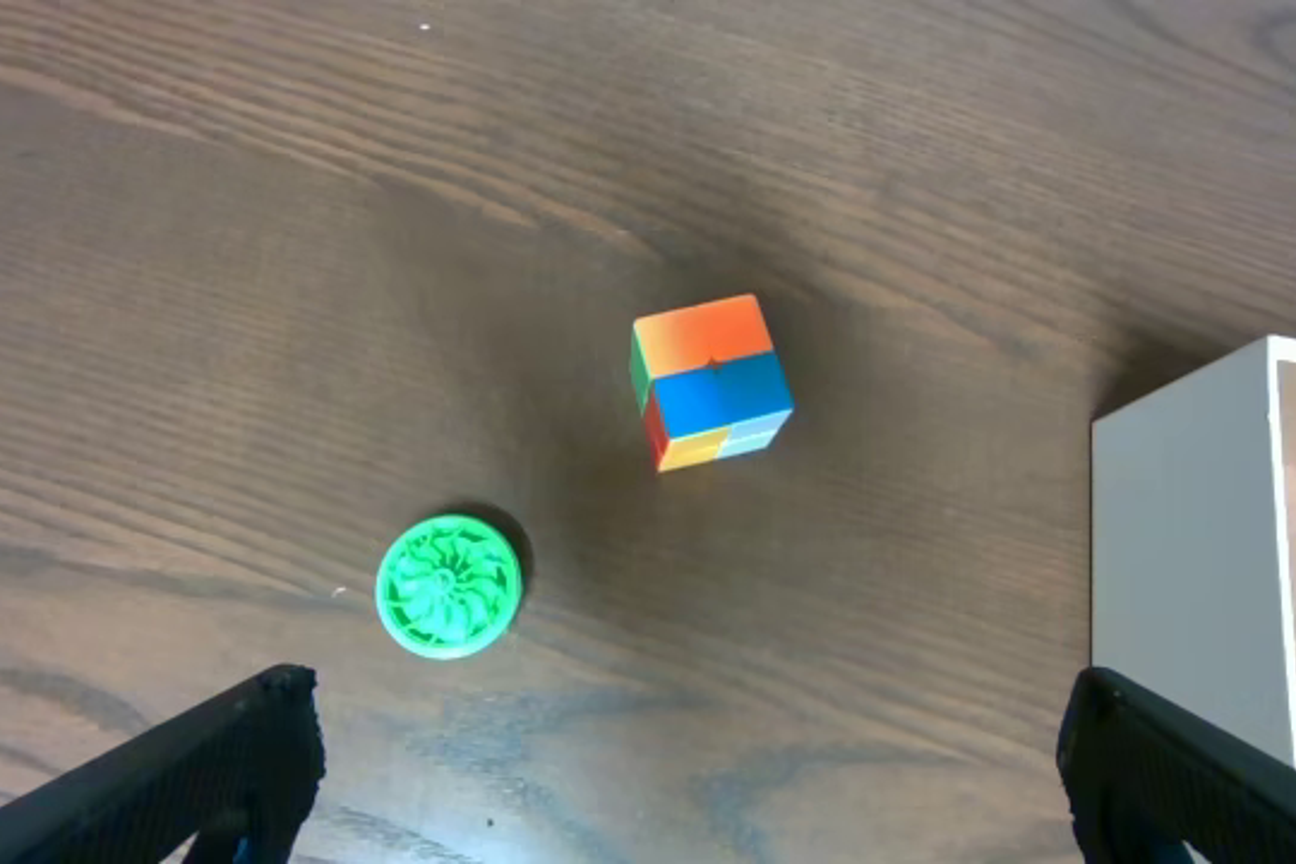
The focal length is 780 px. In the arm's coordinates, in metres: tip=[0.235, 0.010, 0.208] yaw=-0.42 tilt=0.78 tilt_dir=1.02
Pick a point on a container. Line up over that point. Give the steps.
Container: at (1194, 558)
Spot straight below the gripper: (607, 696)
Gap right in the image: about 0.204 m
Gap up in the image: about 0.047 m
Image right, in the arm's axes = (cos(yaw), sin(yaw)) = (cos(-0.42), sin(-0.42)) = (0.913, -0.408)
Image up, in the arm's axes = (-sin(yaw), cos(yaw)) = (0.408, 0.913)
Move = gap right * image right + gap up * image up = 0.204 * (0.913, -0.408) + 0.047 * (0.408, 0.913) = (0.205, -0.040) m
New position = tip + move = (0.235, 0.010) + (0.205, -0.040) = (0.440, -0.030) m
Length of the move = sqrt(0.205^2 + (-0.040)^2) = 0.209 m
Lined up before moving (within 0.02 m)? 0.209 >= 0.02, so no
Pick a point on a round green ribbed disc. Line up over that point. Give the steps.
Round green ribbed disc: at (447, 584)
Spot straight below the gripper: (607, 696)
Gap right in the image: about -0.061 m
Gap up in the image: about 0.038 m
Image right, in the arm's axes = (cos(yaw), sin(yaw)) = (cos(-0.42), sin(-0.42)) = (0.913, -0.408)
Image up, in the arm's axes = (-sin(yaw), cos(yaw)) = (0.408, 0.913)
Move = gap right * image right + gap up * image up = -0.061 * (0.913, -0.408) + 0.038 * (0.408, 0.913) = (-0.040, 0.060) m
New position = tip + move = (0.235, 0.010) + (-0.040, 0.060) = (0.195, 0.070) m
Length of the move = sqrt((-0.040)^2 + 0.060^2) = 0.072 m
Lined up before moving (within 0.02 m)? 0.072 >= 0.02, so no
